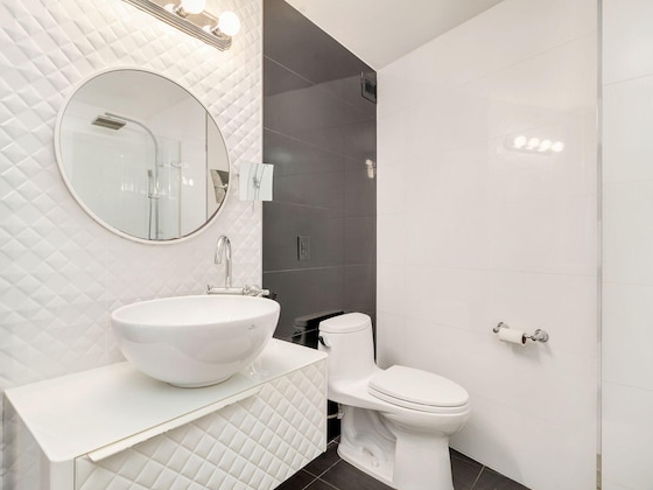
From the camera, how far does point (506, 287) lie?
1544mm

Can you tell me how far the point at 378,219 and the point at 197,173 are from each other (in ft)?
4.08

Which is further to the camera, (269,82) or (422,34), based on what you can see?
(422,34)

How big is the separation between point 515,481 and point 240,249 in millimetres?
1657

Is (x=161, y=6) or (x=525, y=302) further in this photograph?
(x=525, y=302)

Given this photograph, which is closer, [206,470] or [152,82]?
[206,470]

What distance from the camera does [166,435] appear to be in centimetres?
68

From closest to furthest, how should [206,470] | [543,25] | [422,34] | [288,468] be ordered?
[206,470] → [288,468] → [543,25] → [422,34]

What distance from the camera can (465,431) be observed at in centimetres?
168

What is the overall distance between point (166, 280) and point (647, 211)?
1.70 metres

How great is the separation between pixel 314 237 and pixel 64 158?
1.07m

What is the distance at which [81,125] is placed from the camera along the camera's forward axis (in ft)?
3.10

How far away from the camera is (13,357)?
823mm

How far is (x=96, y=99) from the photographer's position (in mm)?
977

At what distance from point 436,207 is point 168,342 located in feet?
5.03

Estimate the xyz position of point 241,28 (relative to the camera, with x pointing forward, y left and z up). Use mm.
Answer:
(1375, 368, 938)

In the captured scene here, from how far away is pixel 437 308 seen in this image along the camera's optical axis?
70.9 inches

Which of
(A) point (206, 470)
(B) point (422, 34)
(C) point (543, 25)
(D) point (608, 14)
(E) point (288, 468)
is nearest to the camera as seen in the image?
(A) point (206, 470)

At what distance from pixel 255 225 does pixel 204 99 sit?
547 mm

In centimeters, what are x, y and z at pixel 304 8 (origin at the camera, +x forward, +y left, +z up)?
(161, 11, 119)

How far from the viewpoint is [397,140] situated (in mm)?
2033

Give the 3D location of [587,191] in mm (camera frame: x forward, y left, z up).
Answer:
(1317, -1053, 215)

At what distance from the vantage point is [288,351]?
1184mm
